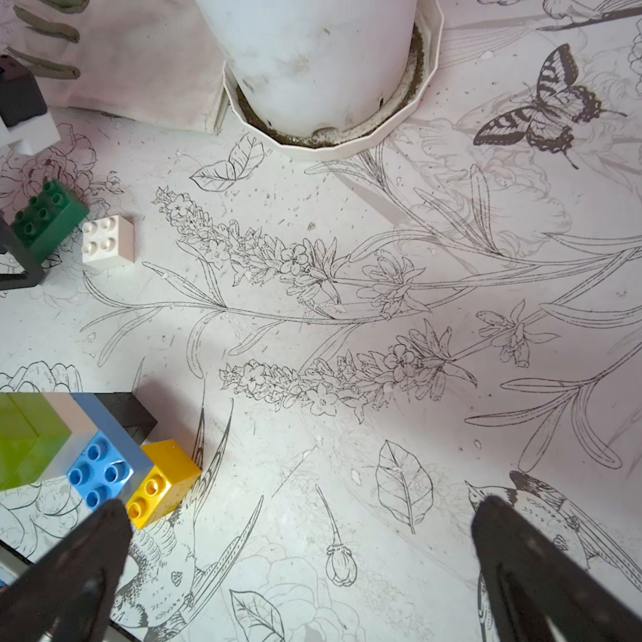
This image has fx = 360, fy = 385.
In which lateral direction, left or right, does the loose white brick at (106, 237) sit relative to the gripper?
left
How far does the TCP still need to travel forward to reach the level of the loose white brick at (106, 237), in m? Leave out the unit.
0.212
